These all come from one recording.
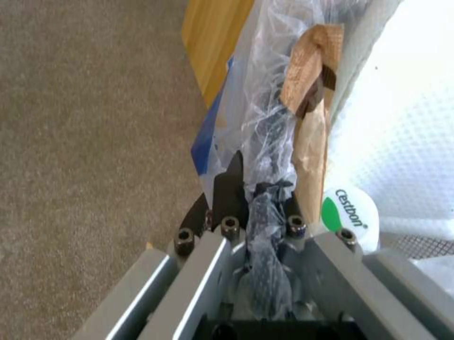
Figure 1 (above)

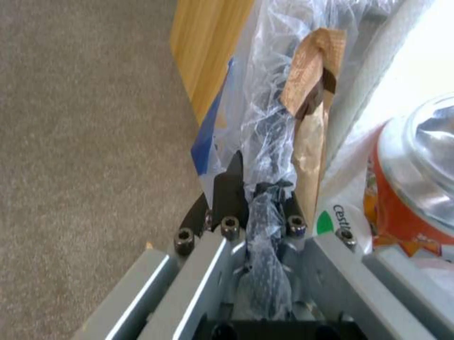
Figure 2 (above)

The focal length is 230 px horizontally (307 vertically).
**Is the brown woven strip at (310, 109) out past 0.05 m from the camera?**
yes

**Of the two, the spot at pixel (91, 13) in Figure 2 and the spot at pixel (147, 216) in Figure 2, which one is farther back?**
It would be the spot at pixel (91, 13) in Figure 2.

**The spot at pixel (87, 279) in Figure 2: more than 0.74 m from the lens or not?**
no

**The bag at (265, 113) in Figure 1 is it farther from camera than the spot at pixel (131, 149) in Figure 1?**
no

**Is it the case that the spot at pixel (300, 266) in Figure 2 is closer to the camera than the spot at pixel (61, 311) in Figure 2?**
yes

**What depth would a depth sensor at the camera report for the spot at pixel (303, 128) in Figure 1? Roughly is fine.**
Estimated at 0.12 m.

